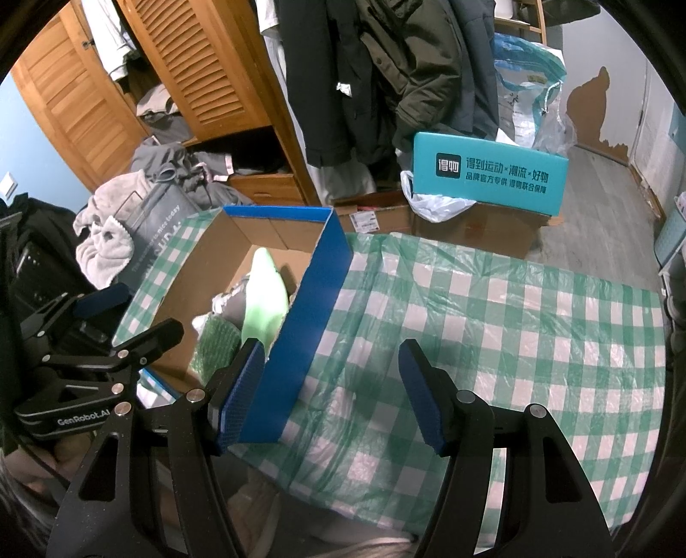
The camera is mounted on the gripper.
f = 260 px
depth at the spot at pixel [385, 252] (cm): 39
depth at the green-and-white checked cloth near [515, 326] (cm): 30
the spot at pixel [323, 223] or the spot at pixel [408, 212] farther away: spot at pixel [408, 212]
